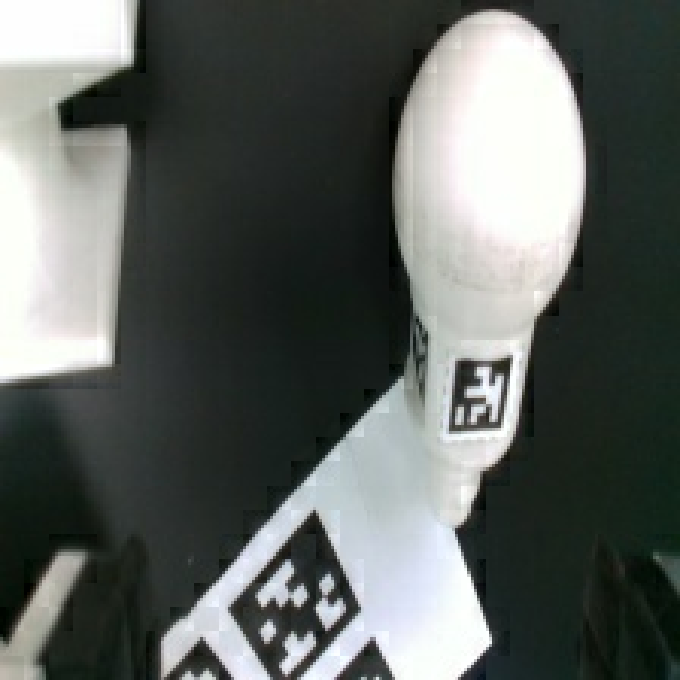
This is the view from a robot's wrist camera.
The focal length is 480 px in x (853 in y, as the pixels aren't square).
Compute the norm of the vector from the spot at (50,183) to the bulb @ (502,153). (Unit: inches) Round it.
5 inches or so.
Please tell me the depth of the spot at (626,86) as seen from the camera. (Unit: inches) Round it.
Depth: 8 inches.
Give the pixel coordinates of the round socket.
I can't see the round socket here.
